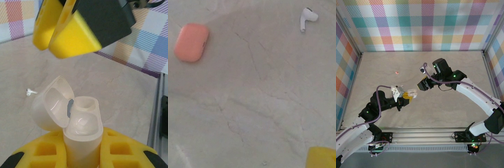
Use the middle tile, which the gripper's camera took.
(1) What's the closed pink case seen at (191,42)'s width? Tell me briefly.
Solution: 4.6 centimeters or so.
